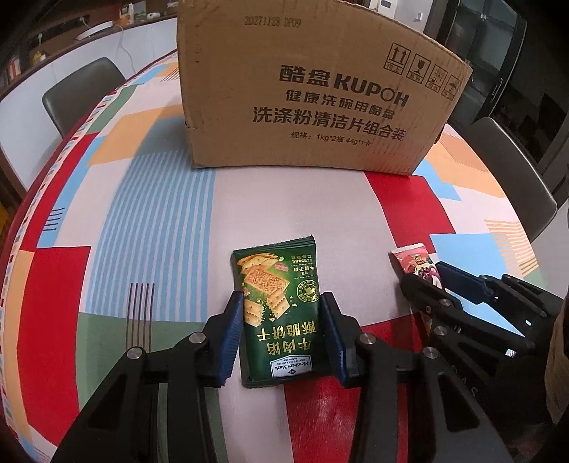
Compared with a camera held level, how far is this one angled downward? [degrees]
around 56°
